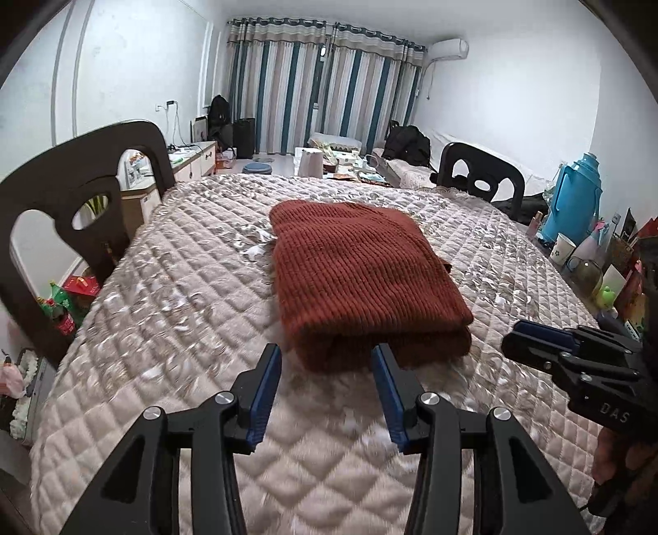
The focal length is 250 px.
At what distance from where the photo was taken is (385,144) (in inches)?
116.72

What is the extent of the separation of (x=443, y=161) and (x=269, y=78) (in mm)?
3906

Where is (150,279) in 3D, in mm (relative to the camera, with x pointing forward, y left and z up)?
(239, 198, 4)

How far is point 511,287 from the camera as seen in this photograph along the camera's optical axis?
1.094ft

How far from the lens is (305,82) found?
308.3cm

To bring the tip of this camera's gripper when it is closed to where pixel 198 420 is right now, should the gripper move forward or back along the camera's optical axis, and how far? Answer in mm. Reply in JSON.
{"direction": "back", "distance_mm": 66}

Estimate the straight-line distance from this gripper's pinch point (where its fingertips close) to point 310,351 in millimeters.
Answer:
47

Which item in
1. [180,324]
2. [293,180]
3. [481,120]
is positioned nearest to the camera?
[180,324]

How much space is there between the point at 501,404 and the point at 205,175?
2931mm

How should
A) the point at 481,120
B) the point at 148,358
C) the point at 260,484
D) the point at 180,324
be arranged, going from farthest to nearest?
the point at 481,120
the point at 180,324
the point at 148,358
the point at 260,484

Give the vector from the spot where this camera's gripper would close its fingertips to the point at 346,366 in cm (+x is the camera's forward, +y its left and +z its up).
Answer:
(5.9, -1.7, -3.1)

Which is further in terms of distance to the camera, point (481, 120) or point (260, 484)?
point (481, 120)

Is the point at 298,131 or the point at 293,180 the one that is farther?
the point at 298,131

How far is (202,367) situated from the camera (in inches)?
6.97

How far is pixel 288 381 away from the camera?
183 millimetres

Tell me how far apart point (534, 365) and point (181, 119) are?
3.220 meters

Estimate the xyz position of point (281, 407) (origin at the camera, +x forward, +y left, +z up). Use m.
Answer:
(0.165, 0.031, -0.090)

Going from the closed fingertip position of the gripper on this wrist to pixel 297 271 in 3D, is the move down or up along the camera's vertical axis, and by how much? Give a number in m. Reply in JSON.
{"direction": "up", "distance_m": 0.044}

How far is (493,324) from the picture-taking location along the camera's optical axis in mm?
261

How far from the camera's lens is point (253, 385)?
89 millimetres

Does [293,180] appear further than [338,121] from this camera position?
No

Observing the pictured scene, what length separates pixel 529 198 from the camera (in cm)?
108.2

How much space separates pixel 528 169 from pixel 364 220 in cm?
242.7

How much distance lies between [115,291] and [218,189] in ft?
1.019

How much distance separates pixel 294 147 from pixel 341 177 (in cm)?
289.6

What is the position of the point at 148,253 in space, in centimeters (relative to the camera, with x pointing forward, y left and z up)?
(27.2, 23.0, 3.9)

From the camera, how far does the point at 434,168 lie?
2857 mm
